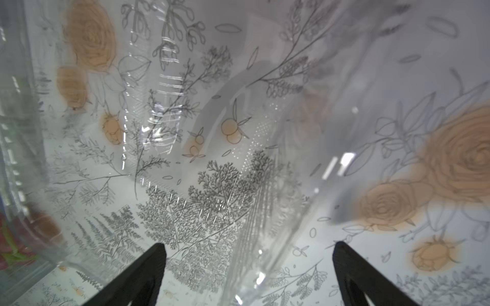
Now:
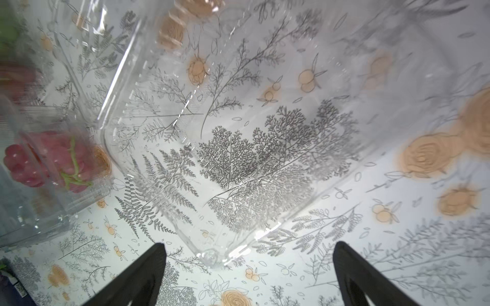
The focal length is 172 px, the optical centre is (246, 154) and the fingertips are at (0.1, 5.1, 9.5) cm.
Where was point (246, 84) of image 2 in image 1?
[166, 139]
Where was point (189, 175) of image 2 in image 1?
[136, 237]
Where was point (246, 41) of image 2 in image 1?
[154, 92]
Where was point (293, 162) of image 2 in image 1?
[238, 219]
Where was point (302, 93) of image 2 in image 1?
[229, 145]
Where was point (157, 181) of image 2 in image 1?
[107, 245]
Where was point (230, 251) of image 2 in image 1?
out of view
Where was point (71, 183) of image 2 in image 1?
[15, 261]
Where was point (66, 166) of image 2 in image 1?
[3, 246]
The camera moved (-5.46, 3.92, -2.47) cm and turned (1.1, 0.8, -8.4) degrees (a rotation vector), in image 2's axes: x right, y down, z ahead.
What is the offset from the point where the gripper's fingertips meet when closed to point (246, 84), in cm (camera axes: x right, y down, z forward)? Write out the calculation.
Same point in image 1: (166, 139)
Lens distortion: small
Corrected for the turn = (166, 139) rotated by (-1.1, -0.8, 8.4) degrees = (166, 130)
Parallax in x = 166 - 246 = -80 px
Pixels from centre = 166 - 246 = -80 px
Depth = (focal length * move right - pixels from centre * move ahead) / parallax = (172 * (-5.46) - (-80) * (-2.47)) / (-80) = (-939.12 - 197.6) / (-80) = -1136.72 / (-80) = 14.2 cm
Right of the camera ≈ -0.1 cm
Down from the camera ≈ -5.4 cm
From the fingertips = (right, down, depth) - fingertips = (-0.1, -5.4, 14.2) - (0.1, 5.1, 9.5) = (-0.2, -10.5, 4.7) cm
Between the fingers? no
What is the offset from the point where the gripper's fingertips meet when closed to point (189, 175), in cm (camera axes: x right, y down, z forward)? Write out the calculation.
Same point in image 1: (136, 237)
Lens distortion: small
Corrected for the turn = (136, 237) rotated by (-1.1, -0.8, 8.4) degrees = (120, 224)
Parallax in x = 120 - 189 = -69 px
Pixels from centre = 120 - 246 = -126 px
Depth = (focal length * move right - pixels from centre * move ahead) / parallax = (172 * (-5.46) - (-126) * (-2.47)) / (-69) = (-939.12 - 311.22) / (-69) = -1250.34 / (-69) = 18.1 cm
Right of the camera ≈ -6.1 cm
Down from the camera ≈ 2.0 cm
From the fingertips = (right, down, depth) - fingertips = (-6.1, 2.0, 18.1) - (0.1, 5.1, 9.5) = (-6.2, -3.1, 8.6) cm
Between the fingers? no
